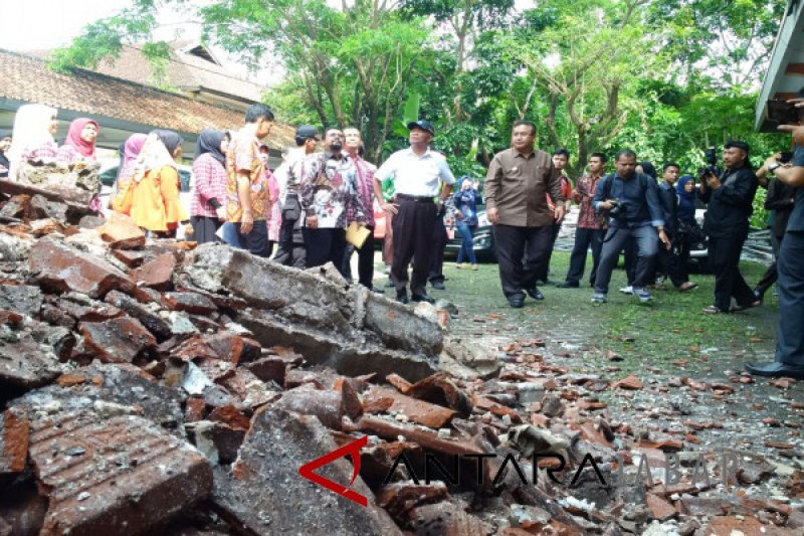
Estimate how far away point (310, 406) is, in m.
2.664
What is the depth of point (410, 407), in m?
3.111
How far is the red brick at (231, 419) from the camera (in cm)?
261.1
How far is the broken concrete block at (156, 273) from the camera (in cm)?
387.3
